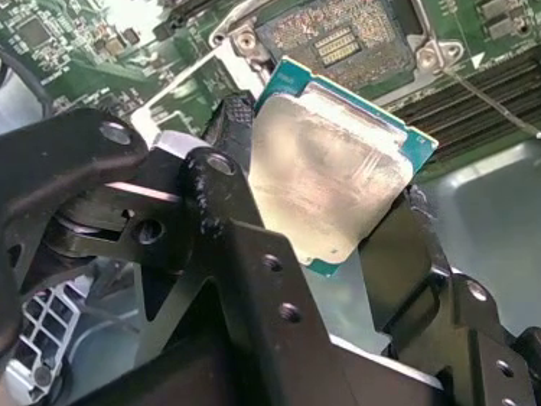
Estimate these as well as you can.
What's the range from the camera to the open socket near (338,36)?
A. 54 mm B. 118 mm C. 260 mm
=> C
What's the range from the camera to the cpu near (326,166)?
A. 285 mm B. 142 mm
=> B
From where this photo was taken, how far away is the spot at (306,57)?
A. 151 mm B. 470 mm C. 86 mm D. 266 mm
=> D
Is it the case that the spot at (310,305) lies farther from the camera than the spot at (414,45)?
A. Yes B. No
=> B
